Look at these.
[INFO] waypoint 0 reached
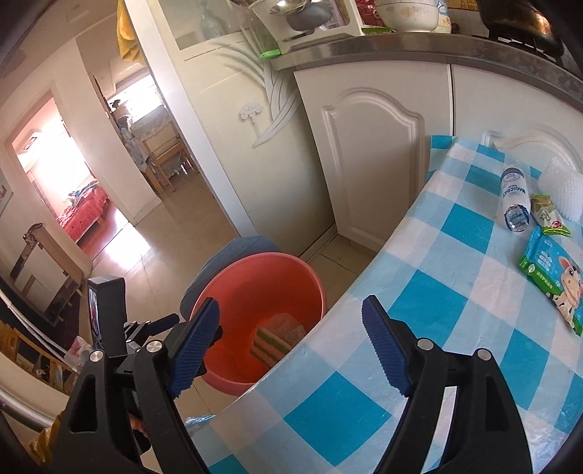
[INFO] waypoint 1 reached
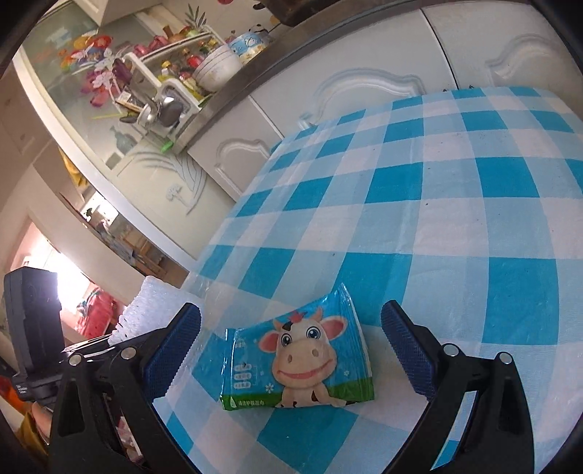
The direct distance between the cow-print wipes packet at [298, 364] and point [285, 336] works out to 2.3 centimeters.
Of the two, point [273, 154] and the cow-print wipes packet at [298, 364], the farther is point [273, 154].
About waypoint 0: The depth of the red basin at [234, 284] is 38.4 centimeters.
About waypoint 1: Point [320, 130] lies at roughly 40.4 centimeters from the camera.
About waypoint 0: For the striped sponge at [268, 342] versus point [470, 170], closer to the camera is point [470, 170].
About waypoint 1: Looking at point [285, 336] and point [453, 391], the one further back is point [285, 336].
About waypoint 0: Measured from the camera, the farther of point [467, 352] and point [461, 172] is point [461, 172].
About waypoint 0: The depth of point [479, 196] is 20.5 centimeters.
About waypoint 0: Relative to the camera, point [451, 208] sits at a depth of 20.8 centimeters.
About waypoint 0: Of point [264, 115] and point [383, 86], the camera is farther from point [264, 115].
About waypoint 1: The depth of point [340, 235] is 19.9 centimeters.
